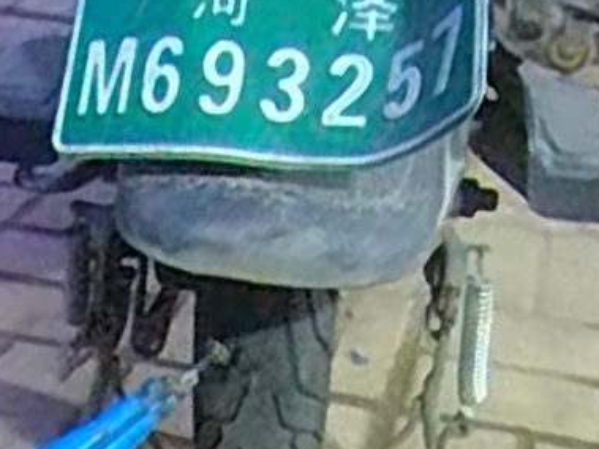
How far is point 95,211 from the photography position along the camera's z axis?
2.178 feet

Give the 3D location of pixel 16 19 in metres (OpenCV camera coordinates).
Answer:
(-0.445, -0.322, 1.869)

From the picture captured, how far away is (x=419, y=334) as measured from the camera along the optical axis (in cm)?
103.2

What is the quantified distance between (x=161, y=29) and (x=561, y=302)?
2.411 feet

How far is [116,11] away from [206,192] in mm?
85

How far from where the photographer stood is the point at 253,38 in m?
0.467

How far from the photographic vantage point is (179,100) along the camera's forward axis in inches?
18.18

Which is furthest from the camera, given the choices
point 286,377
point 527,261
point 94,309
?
point 527,261

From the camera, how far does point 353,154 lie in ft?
1.446

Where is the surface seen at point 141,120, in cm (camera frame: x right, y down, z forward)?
(-6.2, -4.0, 46.6)

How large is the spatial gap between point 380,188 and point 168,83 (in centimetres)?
9.2

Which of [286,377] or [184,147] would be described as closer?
[184,147]

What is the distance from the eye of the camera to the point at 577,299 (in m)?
1.132

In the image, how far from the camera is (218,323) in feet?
1.751

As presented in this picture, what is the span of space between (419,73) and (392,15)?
0.129ft

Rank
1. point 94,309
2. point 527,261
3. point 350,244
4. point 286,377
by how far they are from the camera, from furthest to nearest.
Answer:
point 527,261 → point 94,309 → point 286,377 → point 350,244

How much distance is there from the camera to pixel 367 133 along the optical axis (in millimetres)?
447

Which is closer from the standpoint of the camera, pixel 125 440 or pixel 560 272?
pixel 125 440

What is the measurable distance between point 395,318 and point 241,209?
60.0 cm

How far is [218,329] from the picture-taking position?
0.534m

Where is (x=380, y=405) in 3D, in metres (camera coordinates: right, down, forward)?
(0.061, 0.137, 0.915)

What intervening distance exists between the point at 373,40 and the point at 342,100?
29 mm

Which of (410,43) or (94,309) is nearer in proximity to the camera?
(410,43)
